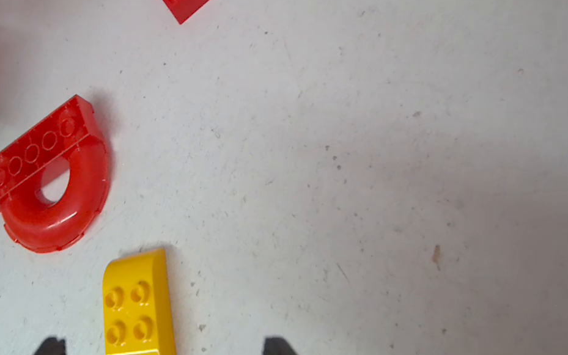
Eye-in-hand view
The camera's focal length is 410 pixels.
Query: Estimate depth: the surface at column 491, row 96. Give it in cm. No need to be exact.
Result: approximately 23 cm
Query: I'm trying to tell which is farther from the camera, the rounded yellow brick seen at column 139, row 307 or the surface at column 184, row 172.
Result: the surface at column 184, row 172
Query: Say whether the surface at column 176, row 279 is located less than 40 cm from the camera that shot this.
Result: yes
Query: How far off is the surface at column 431, row 294 from whoever took this picture, in cm? No need to be exact.
Result: approximately 21 cm
Query: I want to know how far the surface at column 384, row 322 is from the camera. Give it in cm. No need to be exact.
Result: approximately 21 cm
Query: What's the z-distance of the surface at column 201, row 275 from the camera, in cm? No need to be exact.
Result: approximately 23 cm
Query: If I'm looking through this camera, how far away is the surface at column 408, row 195, in cm? No need to be exact.
Result: approximately 22 cm
Query: What is the Euclidean distance between the surface at column 201, row 275 and the rounded yellow brick seen at column 139, row 307, in cm? No need to be exact.
Result: approximately 4 cm
